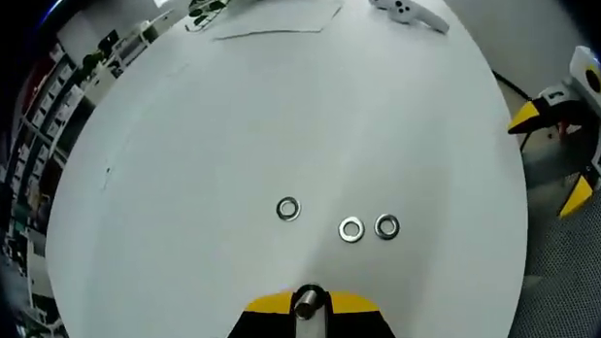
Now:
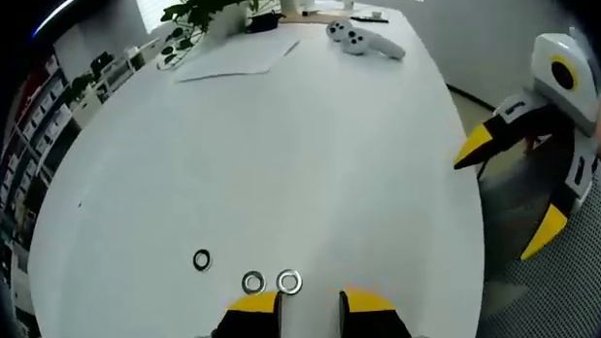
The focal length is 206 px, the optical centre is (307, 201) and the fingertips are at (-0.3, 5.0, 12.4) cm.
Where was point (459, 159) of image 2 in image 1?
[513, 126]
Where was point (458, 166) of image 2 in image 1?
[511, 131]
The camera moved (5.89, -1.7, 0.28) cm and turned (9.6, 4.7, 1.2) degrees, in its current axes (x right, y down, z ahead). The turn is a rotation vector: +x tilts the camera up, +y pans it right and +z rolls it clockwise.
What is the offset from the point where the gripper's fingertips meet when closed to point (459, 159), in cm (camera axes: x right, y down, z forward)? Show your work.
Match in image 1: (513, 126)
Lens distortion: too large to triangulate
Depth: about 14.5 cm
Right of the camera: about 13.8 cm
Down from the camera: about -3.8 cm
From the fingertips = (right, down, depth) - fingertips = (13.8, -3.8, 14.5) - (-0.3, 5.0, 12.4) = (14.1, -8.8, 2.1) cm
Between the fingers? no
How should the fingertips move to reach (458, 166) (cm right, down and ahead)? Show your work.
Match in image 1: (511, 131)
Lens distortion: too large to triangulate
Depth: about 14.8 cm
Right of the camera: about 13.8 cm
Down from the camera: about -3.2 cm
From the fingertips = (right, down, depth) - fingertips = (13.8, -3.2, 14.8) - (-0.3, 5.0, 12.4) = (14.1, -8.2, 2.4) cm
Between the fingers? no
